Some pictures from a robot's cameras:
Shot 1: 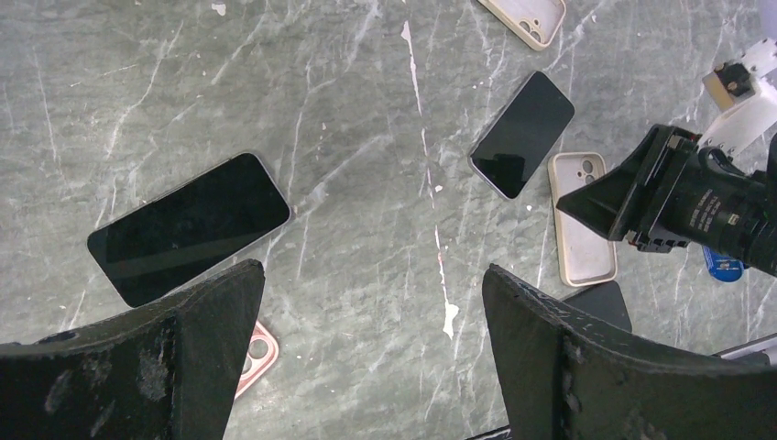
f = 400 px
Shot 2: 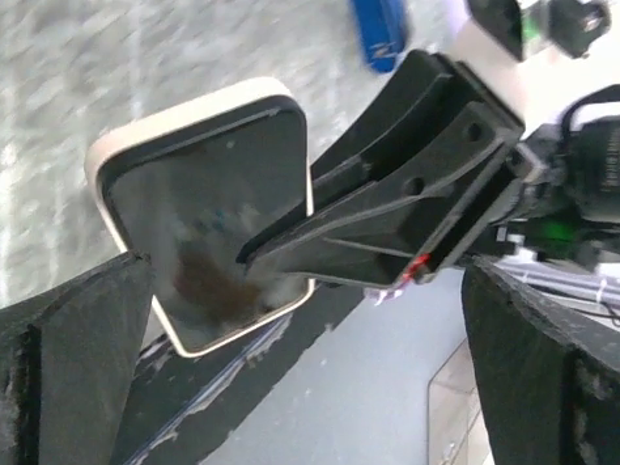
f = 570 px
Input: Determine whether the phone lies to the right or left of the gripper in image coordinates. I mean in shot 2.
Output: left
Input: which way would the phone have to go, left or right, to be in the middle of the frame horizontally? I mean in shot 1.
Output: right
